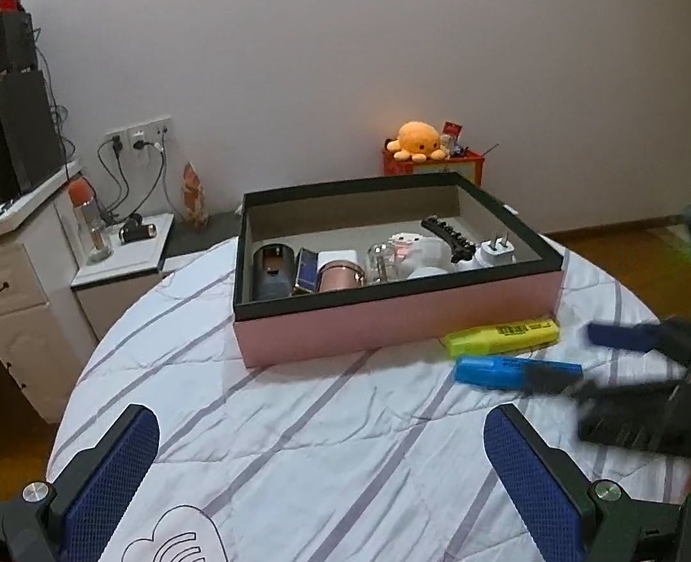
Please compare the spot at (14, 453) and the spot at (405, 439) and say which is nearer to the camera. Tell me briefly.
That would be the spot at (405, 439).

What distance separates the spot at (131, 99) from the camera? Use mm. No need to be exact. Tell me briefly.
1076 mm.

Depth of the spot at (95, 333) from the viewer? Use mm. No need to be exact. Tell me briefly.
1065 mm or so.

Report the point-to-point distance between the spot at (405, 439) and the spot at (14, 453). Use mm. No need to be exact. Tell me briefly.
About 1423 mm apart.

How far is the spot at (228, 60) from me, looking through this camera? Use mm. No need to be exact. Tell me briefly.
It's about 1110 mm away.

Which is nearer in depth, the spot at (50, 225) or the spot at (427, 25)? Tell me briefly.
Looks like the spot at (50, 225).

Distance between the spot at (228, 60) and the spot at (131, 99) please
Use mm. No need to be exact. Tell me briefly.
It comes to 352 mm.

